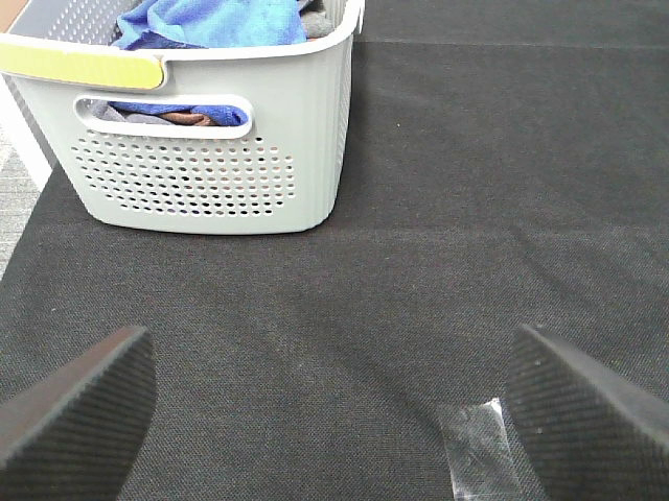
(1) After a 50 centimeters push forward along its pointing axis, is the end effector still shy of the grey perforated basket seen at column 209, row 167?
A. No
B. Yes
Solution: A.
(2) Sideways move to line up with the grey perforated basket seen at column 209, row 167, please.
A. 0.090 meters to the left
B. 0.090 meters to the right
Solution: A.
